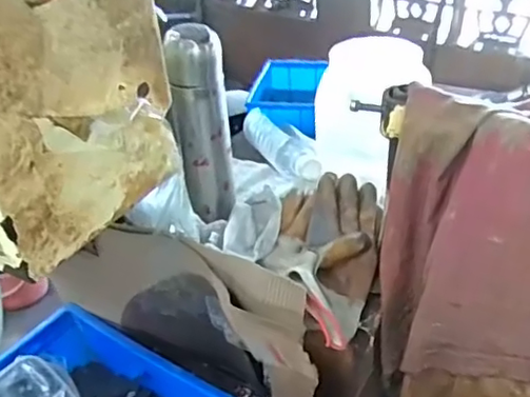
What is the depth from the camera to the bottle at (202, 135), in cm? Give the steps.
Edge pixels: (188, 22), (211, 222)
Actual size across the view ≈ 22.7 cm
Size in the image = √((211 − 188)² + (222 − 22)²) = 201 px
Focal length ≈ 620 px
Depth = focal length × actual size ÷ size in the image = 620 × 22.7 ÷ 201 = 70.0 cm
